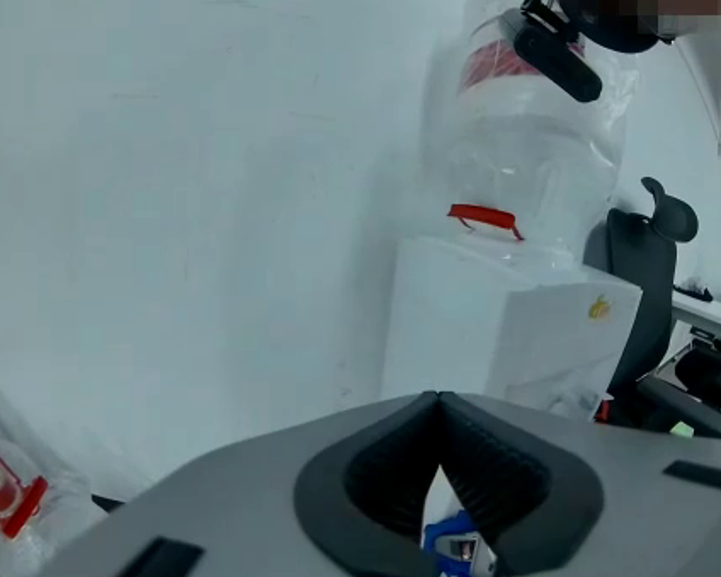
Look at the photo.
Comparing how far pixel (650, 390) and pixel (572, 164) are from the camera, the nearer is pixel (572, 164).
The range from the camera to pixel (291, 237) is 0.370 m.
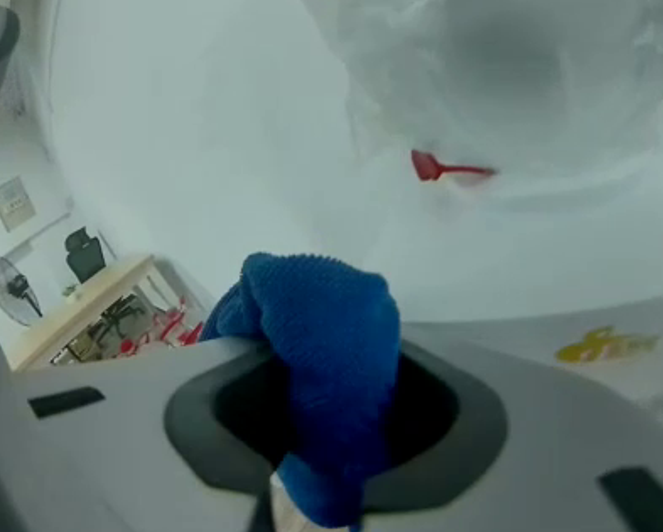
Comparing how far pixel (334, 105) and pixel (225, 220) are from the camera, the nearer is pixel (334, 105).
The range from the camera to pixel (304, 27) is 0.244 m.
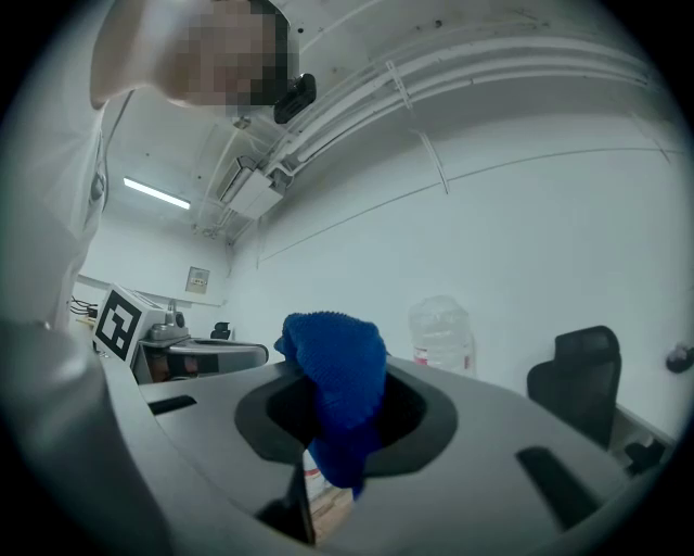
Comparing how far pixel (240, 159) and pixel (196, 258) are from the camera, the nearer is pixel (240, 159).
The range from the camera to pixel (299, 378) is 0.070 m.
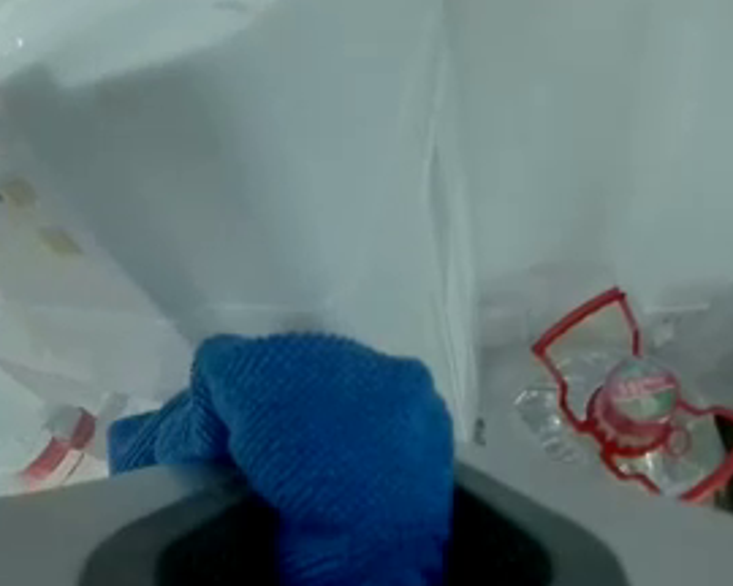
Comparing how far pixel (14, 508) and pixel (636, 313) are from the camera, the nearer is pixel (14, 508).
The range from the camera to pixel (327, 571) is 0.070 m.
